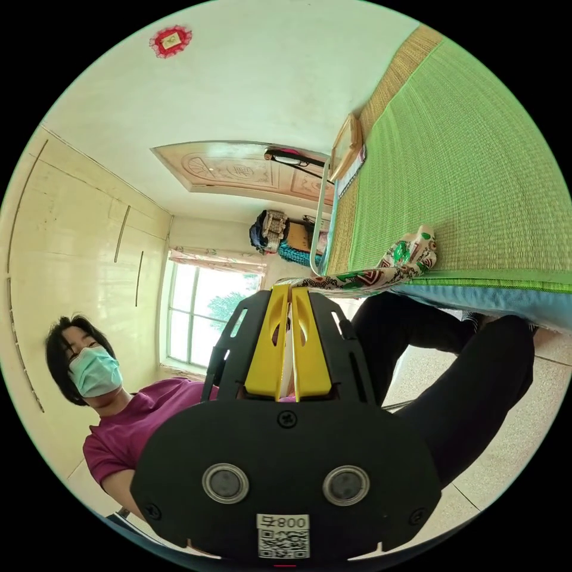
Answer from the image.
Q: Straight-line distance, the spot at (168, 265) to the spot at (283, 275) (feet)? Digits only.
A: 9.0
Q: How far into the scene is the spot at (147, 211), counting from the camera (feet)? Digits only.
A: 7.6
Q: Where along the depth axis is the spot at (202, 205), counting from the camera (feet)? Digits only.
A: 8.6
